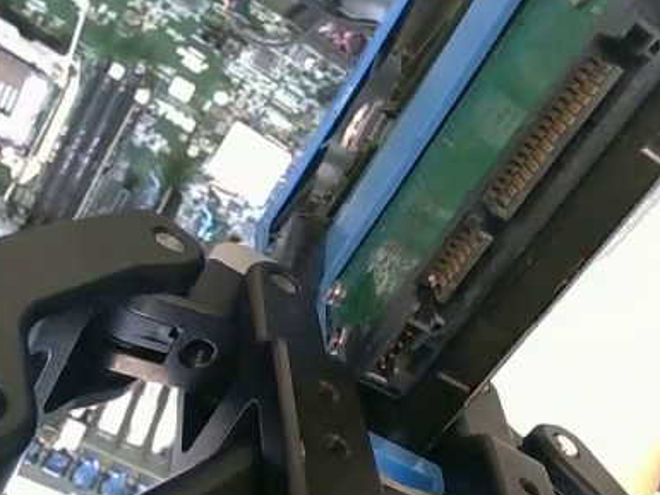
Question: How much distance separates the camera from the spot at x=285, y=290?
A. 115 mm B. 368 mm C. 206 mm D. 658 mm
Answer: A

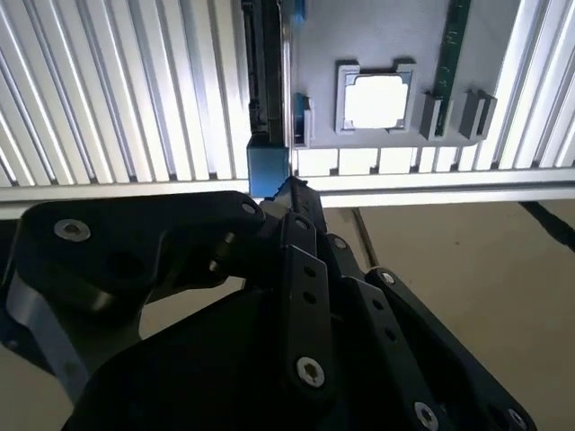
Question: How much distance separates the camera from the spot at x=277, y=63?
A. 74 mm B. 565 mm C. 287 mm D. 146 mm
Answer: D

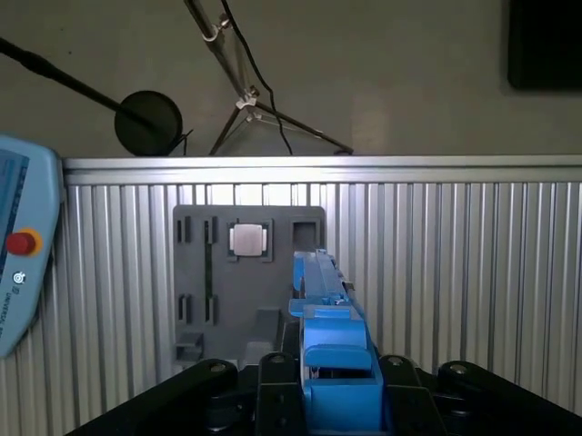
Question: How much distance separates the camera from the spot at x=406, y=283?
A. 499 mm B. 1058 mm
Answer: A

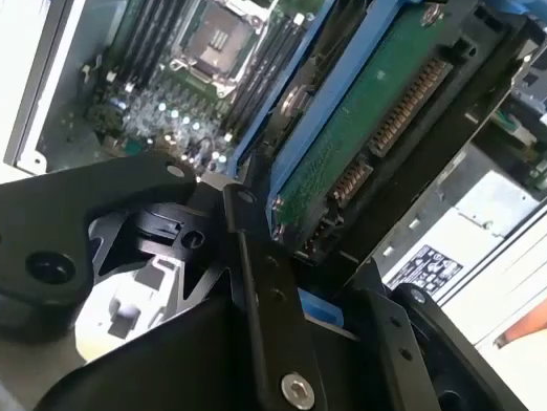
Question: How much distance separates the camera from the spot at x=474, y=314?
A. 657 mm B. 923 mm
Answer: A

